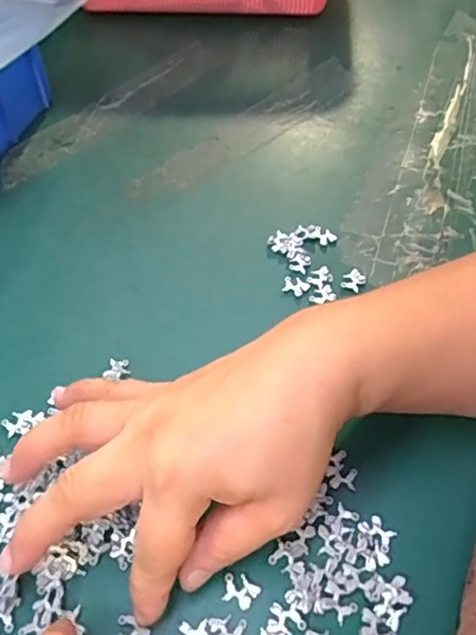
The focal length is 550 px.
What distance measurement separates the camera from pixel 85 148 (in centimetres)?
41.7

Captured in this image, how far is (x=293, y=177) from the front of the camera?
0.39 metres

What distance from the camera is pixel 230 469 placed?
20.8 cm

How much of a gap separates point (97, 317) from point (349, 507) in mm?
174

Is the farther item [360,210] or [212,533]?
[360,210]

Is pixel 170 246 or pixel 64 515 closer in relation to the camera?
pixel 64 515

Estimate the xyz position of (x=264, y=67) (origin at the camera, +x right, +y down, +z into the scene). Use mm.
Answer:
(23, -220, 472)

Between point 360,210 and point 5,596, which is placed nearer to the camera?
point 5,596

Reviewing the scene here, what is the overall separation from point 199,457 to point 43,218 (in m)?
0.24

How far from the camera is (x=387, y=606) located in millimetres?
249

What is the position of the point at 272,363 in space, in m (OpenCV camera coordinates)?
(0.014, 0.018, 0.228)

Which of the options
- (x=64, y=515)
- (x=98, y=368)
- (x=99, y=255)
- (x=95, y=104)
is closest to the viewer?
(x=64, y=515)

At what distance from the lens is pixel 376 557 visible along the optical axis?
26.0cm

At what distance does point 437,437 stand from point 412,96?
0.29m

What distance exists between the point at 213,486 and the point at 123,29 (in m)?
0.46

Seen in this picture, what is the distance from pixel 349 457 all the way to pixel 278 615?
0.08 metres

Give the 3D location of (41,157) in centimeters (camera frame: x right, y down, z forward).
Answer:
(-15.3, -12.5, 41.5)

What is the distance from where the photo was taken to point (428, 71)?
0.47 m

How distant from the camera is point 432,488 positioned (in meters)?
0.28

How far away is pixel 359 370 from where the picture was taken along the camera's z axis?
0.23m

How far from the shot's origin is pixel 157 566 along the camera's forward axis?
218mm

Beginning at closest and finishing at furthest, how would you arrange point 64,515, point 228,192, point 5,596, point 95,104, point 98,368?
point 64,515
point 5,596
point 98,368
point 228,192
point 95,104

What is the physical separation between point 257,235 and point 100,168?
13.6cm
